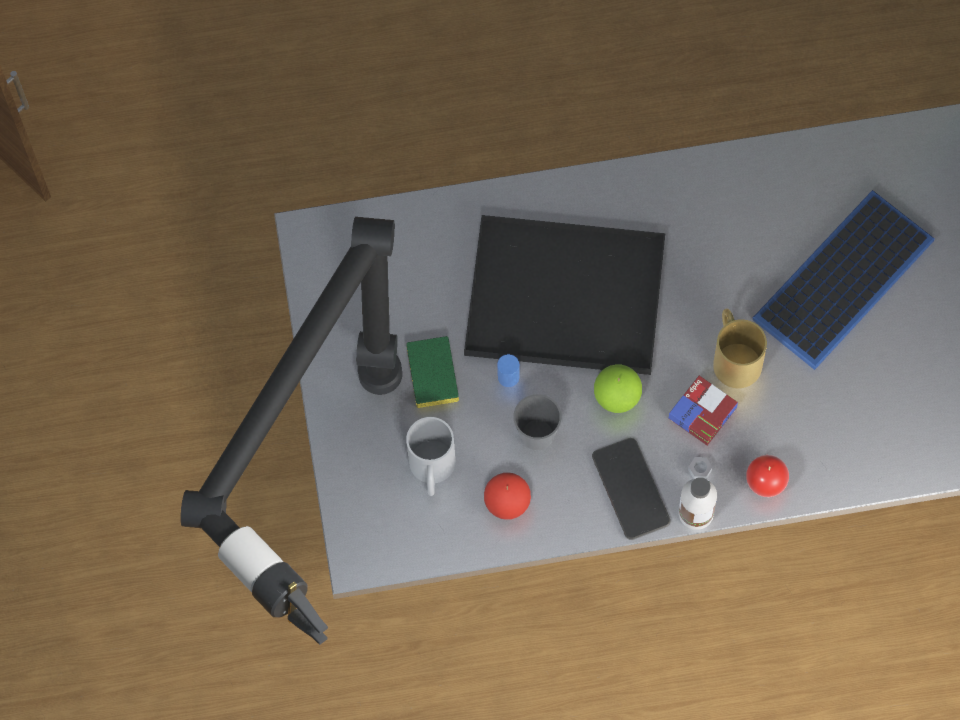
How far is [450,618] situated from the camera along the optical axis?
16.272ft

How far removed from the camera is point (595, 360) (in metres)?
4.44

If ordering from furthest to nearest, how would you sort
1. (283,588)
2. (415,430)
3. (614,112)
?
(614,112), (415,430), (283,588)

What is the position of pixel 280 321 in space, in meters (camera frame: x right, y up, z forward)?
(-0.371, 0.072, 5.174)

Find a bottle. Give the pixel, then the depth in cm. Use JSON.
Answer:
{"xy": [697, 503], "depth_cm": 424.6}

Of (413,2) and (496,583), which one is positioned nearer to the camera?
(496,583)

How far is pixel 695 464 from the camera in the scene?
4.37 meters

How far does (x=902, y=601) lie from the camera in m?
4.96

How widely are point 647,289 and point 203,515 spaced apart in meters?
0.88

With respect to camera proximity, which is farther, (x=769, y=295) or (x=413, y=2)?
(x=413, y=2)

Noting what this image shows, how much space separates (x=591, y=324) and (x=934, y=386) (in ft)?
1.81

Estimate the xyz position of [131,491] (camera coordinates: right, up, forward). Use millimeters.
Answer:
(-633, -239, 5058)

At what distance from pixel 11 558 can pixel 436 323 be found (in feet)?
3.39

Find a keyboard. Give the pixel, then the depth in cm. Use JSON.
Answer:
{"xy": [843, 279], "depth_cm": 447.0}

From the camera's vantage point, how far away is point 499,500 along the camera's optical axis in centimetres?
429.6

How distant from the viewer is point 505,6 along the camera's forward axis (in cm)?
540.6

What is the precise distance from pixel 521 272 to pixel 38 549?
1118mm

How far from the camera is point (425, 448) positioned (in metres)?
4.39

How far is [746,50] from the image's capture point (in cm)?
536.2
